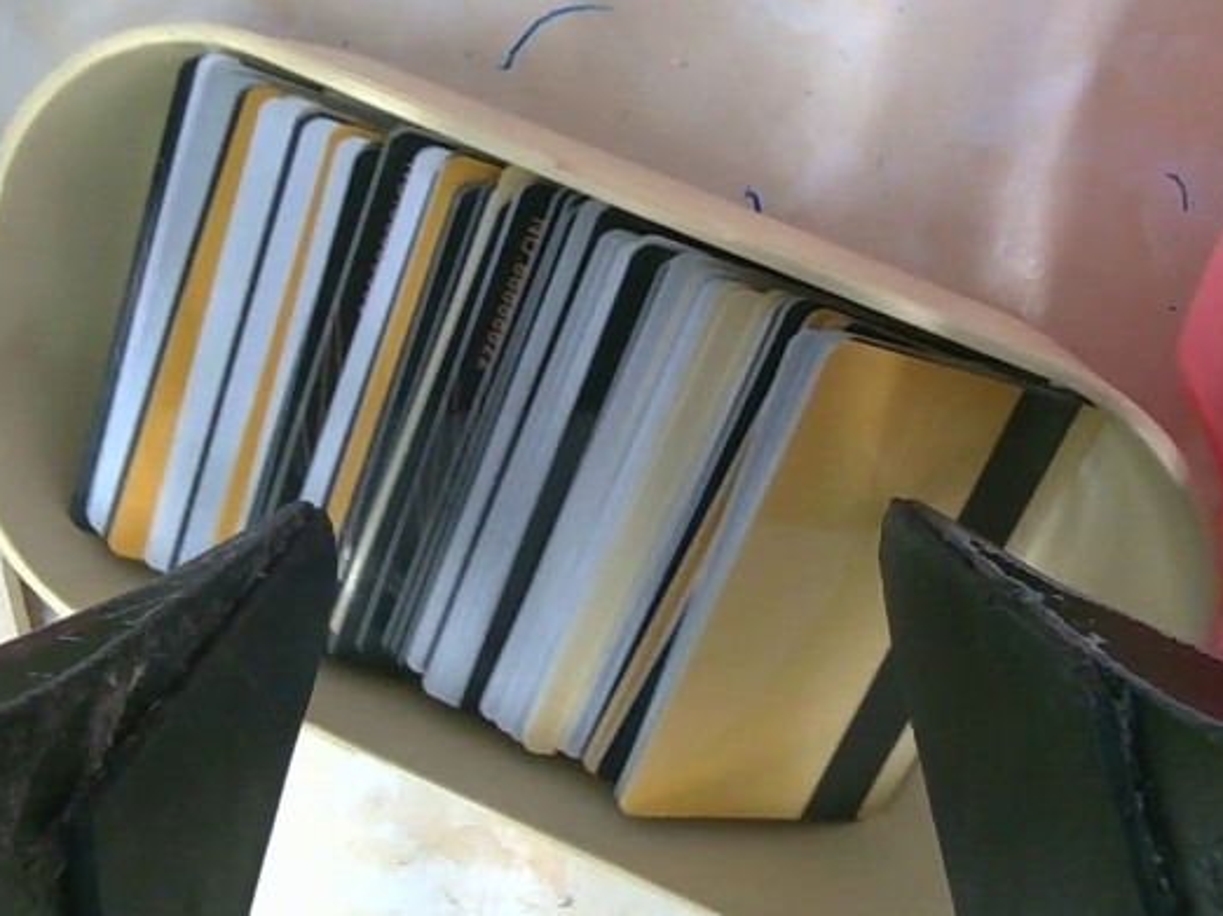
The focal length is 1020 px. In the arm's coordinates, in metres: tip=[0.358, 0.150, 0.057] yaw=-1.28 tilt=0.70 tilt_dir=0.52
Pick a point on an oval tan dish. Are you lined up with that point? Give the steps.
Oval tan dish: pixel (26, 282)
Spot straight below the gripper: (612, 511)
Offset right in the picture ≈ -0.097 m
Offset up in the picture ≈ 0.032 m
Picture right, in the arm's axes = (cos(yaw), sin(yaw)) = (cos(-1.28), sin(-1.28)) = (0.287, -0.958)
Picture up, in the arm's axes = (-sin(yaw), cos(yaw)) = (0.958, 0.287)
Move = offset right × picture right + offset up × picture up = -0.097 × (0.287, -0.958) + 0.032 × (0.958, 0.287) = (0.003, 0.102) m
Target = tip + move = (0.358, 0.150) + (0.003, 0.102) = (0.361, 0.252) m
Length of the move = √(0.003² + 0.102²) = 0.102 m
Lined up (within 0.02 m)? 0.102 ≥ 0.02, so no
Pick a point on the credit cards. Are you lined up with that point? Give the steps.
Credit cards: pixel (530, 467)
Spot straight below the gripper: (612, 511)
Offset right in the picture ≈ -0.012 m
Offset up in the picture ≈ 0.006 m
Picture right, in the arm's axes = (cos(yaw), sin(yaw)) = (cos(-1.28), sin(-1.28)) = (0.287, -0.958)
Picture up, in the arm's axes = (-sin(yaw), cos(yaw)) = (0.958, 0.287)
Move = offset right × picture right + offset up × picture up = -0.012 × (0.287, -0.958) + 0.006 × (0.958, 0.287) = (0.002, 0.013) m
Target = tip + move = (0.358, 0.150) + (0.002, 0.013) = (0.360, 0.163) m
Length of the move = √(0.002² + 0.013²) = 0.013 m
Lined up (within 0.02 m)? 0.013 < 0.02, so yes
